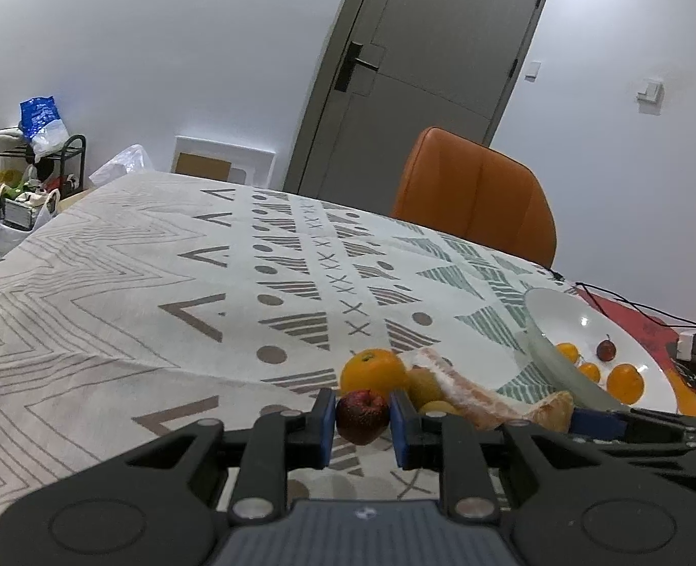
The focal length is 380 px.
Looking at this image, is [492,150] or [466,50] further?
[466,50]

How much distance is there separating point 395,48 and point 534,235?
1.104 metres

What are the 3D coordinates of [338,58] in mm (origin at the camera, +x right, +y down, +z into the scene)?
(-50, -960, 1417)

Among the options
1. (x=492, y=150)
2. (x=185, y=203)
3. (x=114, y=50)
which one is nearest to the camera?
(x=185, y=203)

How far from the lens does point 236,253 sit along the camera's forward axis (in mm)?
316

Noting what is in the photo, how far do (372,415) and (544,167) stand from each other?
1.511 metres

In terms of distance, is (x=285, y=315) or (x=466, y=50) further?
(x=466, y=50)

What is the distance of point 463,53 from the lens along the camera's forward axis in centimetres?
146.0

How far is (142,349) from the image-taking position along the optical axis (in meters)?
0.189

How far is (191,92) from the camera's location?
138.2cm

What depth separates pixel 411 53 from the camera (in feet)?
4.731

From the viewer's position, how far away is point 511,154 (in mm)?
1531

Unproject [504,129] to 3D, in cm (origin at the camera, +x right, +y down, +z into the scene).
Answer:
(73.9, -74.9, 159.8)

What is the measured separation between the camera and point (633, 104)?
88.5 cm

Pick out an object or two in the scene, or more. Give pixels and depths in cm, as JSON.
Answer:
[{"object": "small red apple", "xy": [362, 415], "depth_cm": 12.9}]

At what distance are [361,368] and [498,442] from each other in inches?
4.48

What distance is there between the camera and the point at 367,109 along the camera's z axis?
1553 millimetres

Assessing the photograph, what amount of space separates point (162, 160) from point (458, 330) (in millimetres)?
1623
